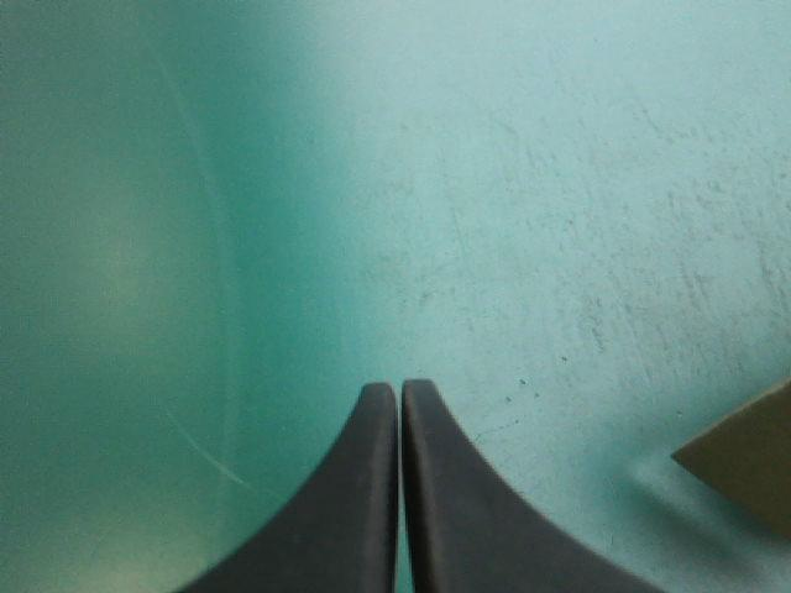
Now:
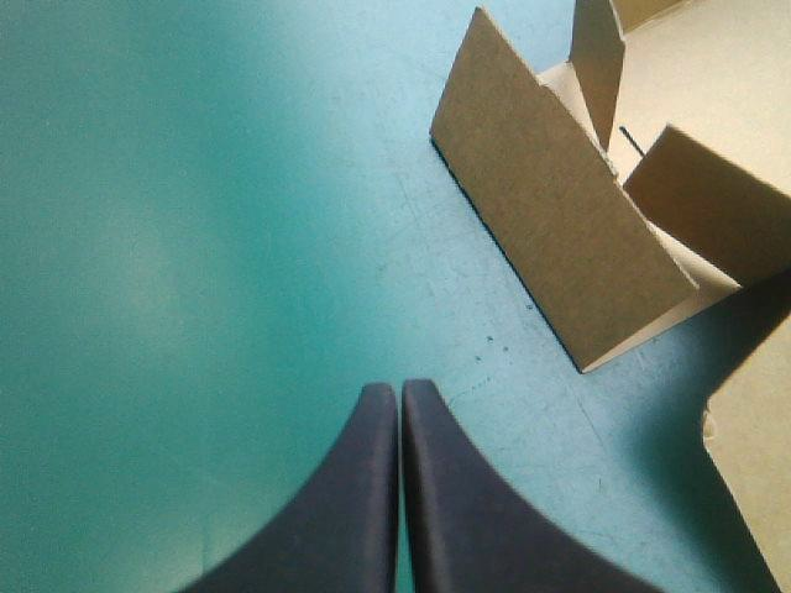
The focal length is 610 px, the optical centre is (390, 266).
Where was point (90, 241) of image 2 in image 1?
[140, 217]
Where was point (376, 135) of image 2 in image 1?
[437, 168]
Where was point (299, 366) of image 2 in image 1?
[332, 376]
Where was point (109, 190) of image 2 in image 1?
[167, 171]
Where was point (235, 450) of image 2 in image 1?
[256, 448]
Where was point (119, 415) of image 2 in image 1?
[142, 394]
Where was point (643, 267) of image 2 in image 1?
moved
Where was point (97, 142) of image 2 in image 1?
[161, 123]
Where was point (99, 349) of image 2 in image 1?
[132, 324]
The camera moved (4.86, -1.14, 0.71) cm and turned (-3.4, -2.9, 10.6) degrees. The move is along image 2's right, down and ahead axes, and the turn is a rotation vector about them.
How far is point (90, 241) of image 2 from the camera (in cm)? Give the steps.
In image 1: (140, 217)
Lens distortion: small
Corrected for the turn = (140, 217) rotated by (3.4, 2.9, -10.6) degrees = (166, 225)
Disparity in x = 166 - 90 = 76 px
Pixels from centre = 166 - 390 = -224 px
Depth = (focal length * move right - pixels from centre * move ahead) / disparity = (610 * 4.86 - (-224) * 0.71) / 76 = (2964.6 - (-159.04)) / 76 = 3123.64 / 76 = 41.1 cm
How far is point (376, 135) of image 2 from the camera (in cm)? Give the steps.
In image 1: (437, 168)
Lens distortion: small
Corrected for the turn = (437, 168) rotated by (3.4, 2.9, -10.6) degrees = (446, 120)
Disparity in x = 446 - 376 = 70 px
Pixels from centre = 446 - 390 = 56 px
Depth = (focal length * move right - pixels from centre * move ahead) / disparity = (610 * 4.86 - 56 * 0.71) / 70 = (2964.6 - 39.76) / 70 = 2924.84 / 70 = 41.8 cm
